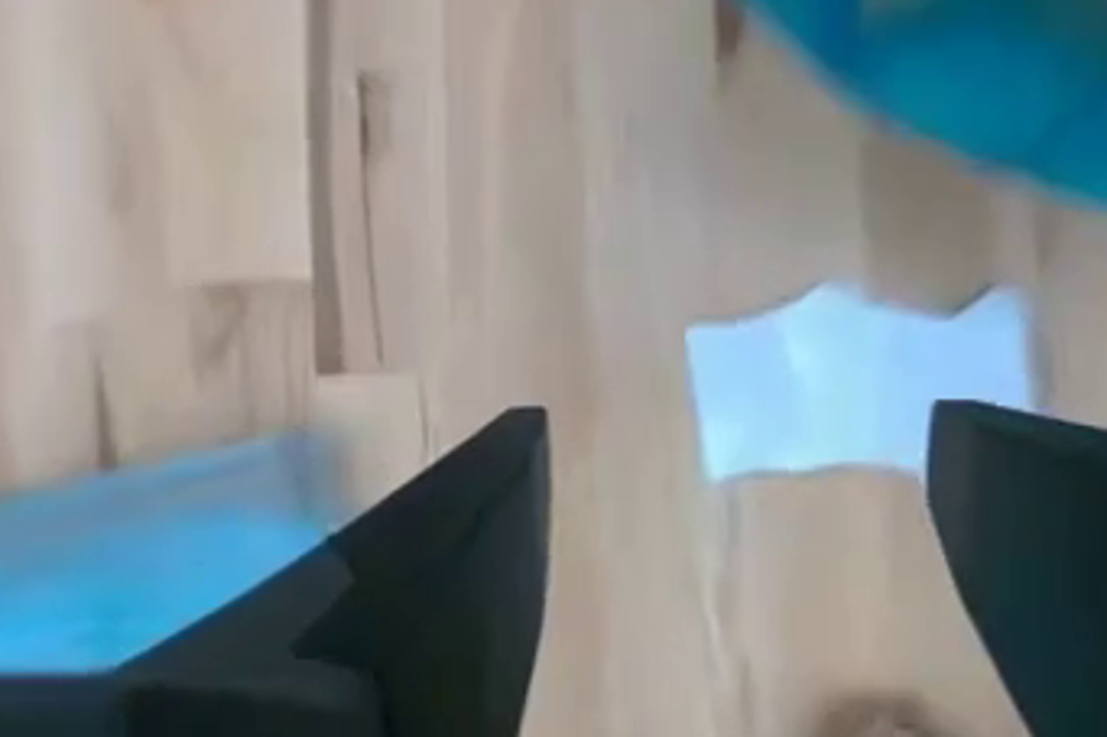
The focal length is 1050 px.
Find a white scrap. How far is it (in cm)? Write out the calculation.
Position in the image: (858, 378)
Endpoints: (688, 388), (1031, 371)
Apparent size = sqrt((1031 - 688)^2 + (388 - 371)^2) = 343 px
Real size ≈ 10.9 cm
Distance = focal length * real size / apparent size = 1050 * 10.9 / 343 = 33.4 cm
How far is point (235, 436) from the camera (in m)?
0.333
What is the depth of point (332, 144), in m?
0.337
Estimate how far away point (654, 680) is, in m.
0.326
